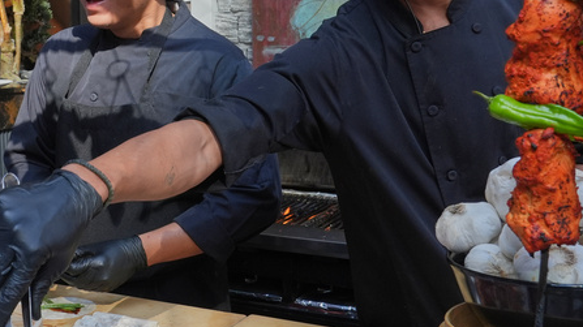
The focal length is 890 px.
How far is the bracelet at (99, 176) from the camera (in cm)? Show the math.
Opposite edges: (78, 159), (110, 203)
Actual size ≈ 6.2 cm
Size in the image = √((110 − 78)² + (203 − 159)²) = 54 px
Depth = focal length × actual size ÷ size in the image = 890 × 6.2 ÷ 54 = 102.2 cm
